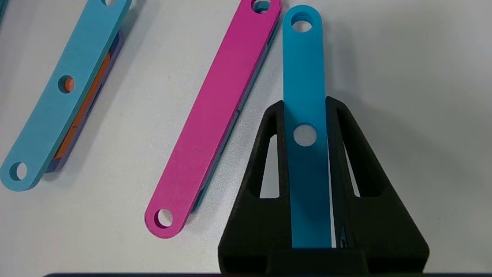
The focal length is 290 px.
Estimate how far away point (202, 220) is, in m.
0.14
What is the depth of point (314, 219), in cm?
12.2
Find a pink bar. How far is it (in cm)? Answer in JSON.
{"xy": [210, 118], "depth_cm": 13.6}
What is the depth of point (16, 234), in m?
0.16
